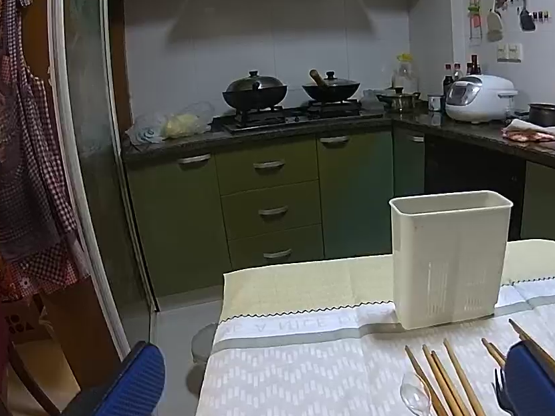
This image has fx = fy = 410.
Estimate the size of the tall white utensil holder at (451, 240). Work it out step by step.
Actual size ≈ 16.7 cm
Edge pixels: (450, 193), (456, 321)
Apparent size = √((456 - 450)² + (321 - 193)²) = 128 px
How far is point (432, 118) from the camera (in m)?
1.878
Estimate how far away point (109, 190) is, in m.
1.370
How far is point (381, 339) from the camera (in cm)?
49.8
